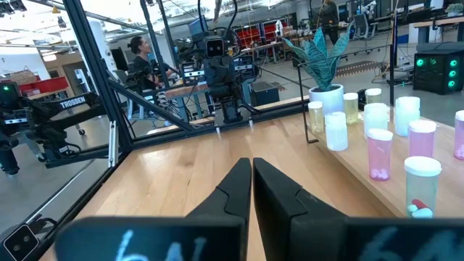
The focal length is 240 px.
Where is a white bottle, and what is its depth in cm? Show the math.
Position in the image: (336, 118)
Edge pixels: (334, 112), (337, 150)
Span in pixels = √((337 - 334)² + (150 - 112)²) = 38 px
Actual span ≈ 6.4 cm
Depth = focal length × actual span / span in pixels = 240 × 6.4 / 38 = 40.4 cm
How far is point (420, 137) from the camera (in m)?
0.289
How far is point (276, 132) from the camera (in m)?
0.651
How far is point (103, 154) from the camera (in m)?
0.770
